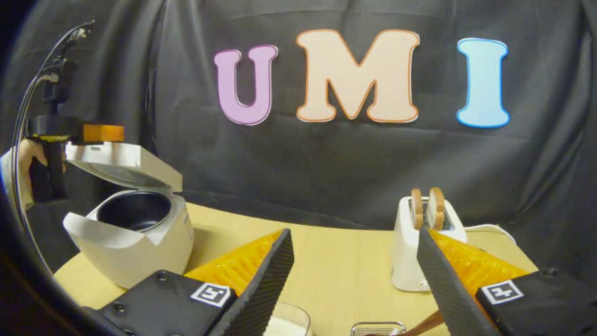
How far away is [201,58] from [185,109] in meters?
0.245

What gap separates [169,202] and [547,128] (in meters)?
1.125

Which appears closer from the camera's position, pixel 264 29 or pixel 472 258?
pixel 472 258

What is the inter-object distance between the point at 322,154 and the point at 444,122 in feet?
1.355

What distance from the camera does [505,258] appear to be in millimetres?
402

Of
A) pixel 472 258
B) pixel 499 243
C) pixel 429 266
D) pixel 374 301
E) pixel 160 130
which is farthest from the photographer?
pixel 160 130

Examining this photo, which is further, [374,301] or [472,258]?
[374,301]

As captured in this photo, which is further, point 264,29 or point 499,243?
point 264,29

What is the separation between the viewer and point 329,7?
0.615 m

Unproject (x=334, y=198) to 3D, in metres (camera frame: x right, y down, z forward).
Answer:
(0.121, 0.122, 0.837)

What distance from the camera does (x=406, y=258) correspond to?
37.7cm

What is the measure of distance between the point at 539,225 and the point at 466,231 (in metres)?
0.378

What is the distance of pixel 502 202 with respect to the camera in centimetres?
59.8

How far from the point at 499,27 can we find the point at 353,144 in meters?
0.707

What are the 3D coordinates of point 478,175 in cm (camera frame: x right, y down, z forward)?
(56.3, 4.6, 61.5)

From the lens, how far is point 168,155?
0.935 meters

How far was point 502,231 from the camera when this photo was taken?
0.501 m

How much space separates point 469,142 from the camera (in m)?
0.611

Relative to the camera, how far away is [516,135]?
1.734 feet

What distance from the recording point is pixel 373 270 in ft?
1.645

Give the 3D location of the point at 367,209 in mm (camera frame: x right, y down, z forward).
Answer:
(237, 171, 815)

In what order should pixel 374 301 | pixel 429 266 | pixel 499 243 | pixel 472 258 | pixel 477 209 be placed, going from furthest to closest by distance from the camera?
pixel 477 209 → pixel 499 243 → pixel 374 301 → pixel 429 266 → pixel 472 258

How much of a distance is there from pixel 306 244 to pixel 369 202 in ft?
1.001
